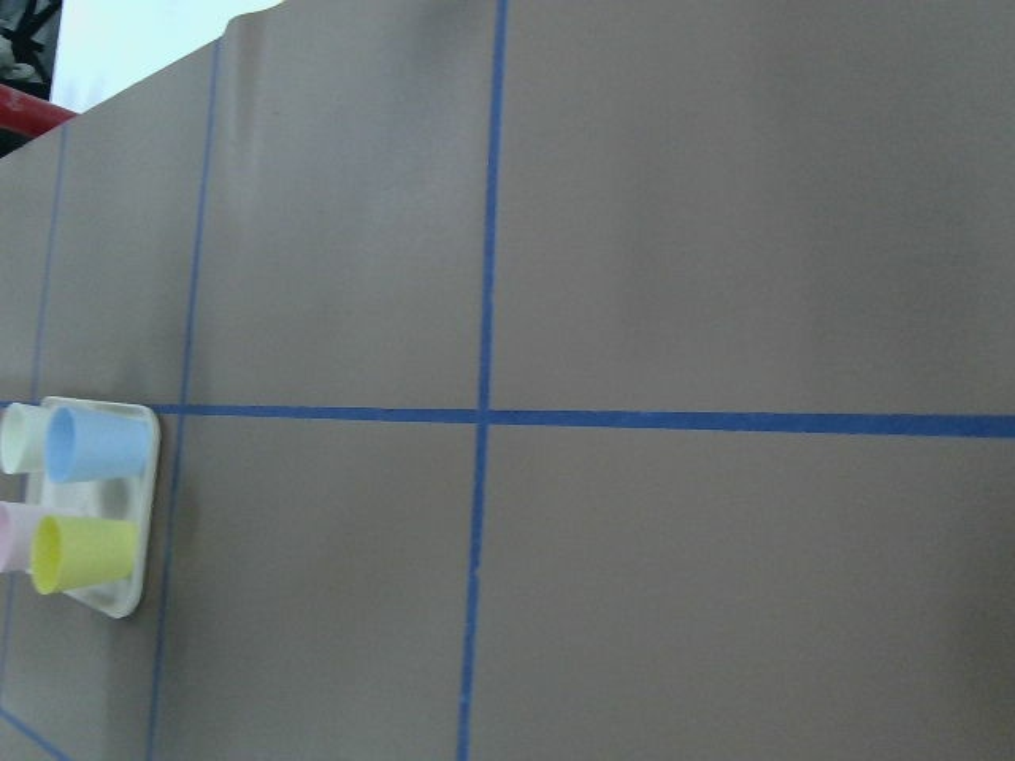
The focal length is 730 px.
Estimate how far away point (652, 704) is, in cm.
39.6
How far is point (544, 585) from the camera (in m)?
0.448
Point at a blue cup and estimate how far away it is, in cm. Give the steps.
Pixel: (92, 444)
Opposite edges: (98, 413), (98, 479)
Apparent size = 479 - 413 = 66 px
Physical size: about 6.5 cm
Depth = focal length * physical size / apparent size = 730 * 6.5 / 66 = 71.9 cm
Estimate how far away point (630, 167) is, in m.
0.445
